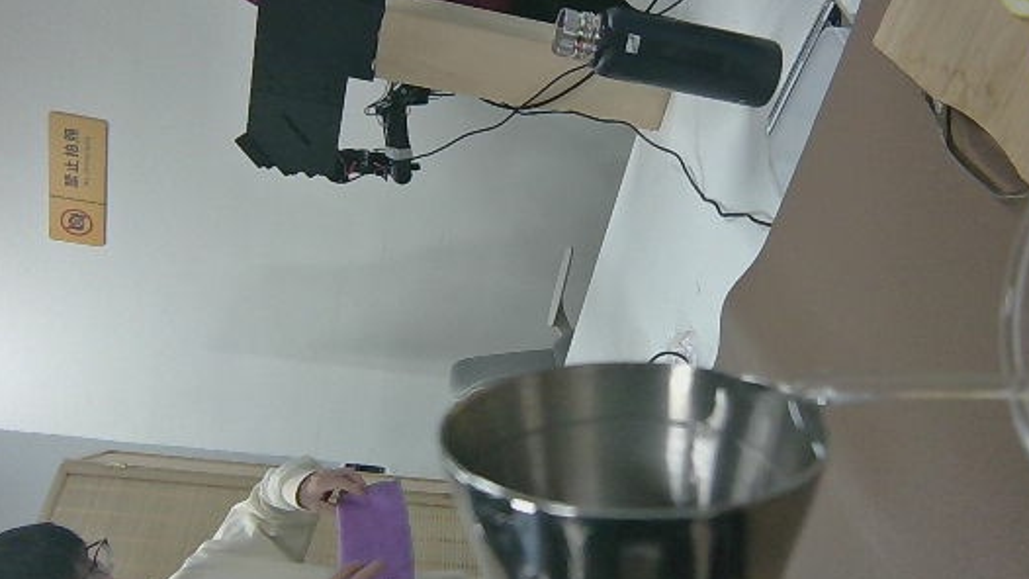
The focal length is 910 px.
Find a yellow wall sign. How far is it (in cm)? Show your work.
Position in the image: (75, 137)
Edges: (49, 178), (106, 178)
Size in the image = 106 - 49 = 57 px
Actual size ≈ 15.5 cm
Depth = focal length × actual size / size in the image = 910 × 15.5 / 57 = 247.5 cm
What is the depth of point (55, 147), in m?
2.51
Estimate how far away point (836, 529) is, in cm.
51.6
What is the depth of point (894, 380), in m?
0.48
